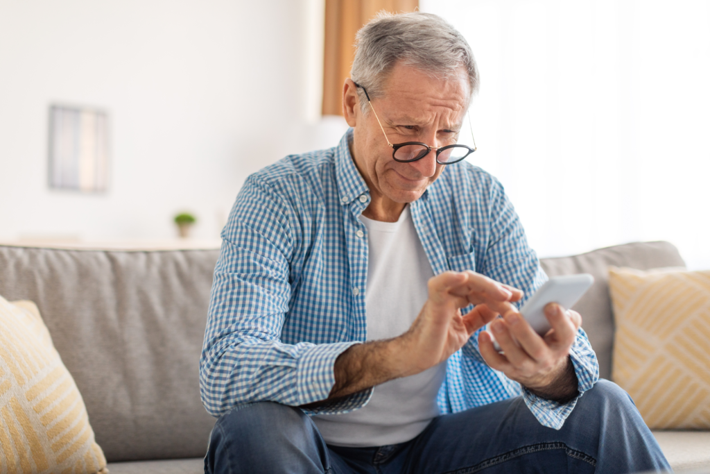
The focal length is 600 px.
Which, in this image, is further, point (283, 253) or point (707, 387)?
point (707, 387)

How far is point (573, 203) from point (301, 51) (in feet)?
7.58

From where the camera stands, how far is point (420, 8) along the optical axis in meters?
3.33

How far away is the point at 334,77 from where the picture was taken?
380cm

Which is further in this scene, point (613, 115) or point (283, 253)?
point (613, 115)

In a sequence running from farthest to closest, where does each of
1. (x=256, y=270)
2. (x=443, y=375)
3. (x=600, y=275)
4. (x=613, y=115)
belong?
(x=613, y=115)
(x=600, y=275)
(x=443, y=375)
(x=256, y=270)

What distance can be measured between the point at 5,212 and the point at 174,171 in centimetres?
95

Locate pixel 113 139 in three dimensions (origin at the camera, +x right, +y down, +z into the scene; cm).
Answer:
(-140, -57, 347)

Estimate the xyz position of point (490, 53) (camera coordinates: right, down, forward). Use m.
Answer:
(0.67, -0.90, 2.94)

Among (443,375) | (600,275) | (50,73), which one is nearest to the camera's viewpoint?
(443,375)

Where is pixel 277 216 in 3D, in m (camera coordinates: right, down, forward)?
(-0.15, -0.04, 1.14)

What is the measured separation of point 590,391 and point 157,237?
310cm

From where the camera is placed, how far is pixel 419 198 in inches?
51.2

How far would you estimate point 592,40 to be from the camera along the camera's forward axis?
2.58 meters

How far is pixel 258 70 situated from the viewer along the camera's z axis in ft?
13.1

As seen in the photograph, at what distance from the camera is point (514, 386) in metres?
1.35

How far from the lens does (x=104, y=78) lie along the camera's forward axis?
3.45 meters

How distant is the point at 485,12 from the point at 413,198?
2.16 m

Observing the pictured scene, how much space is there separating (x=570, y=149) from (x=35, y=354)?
2.26 meters

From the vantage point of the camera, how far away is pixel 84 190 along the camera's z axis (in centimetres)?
338

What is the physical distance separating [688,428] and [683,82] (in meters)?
1.44

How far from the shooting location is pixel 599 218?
256 cm
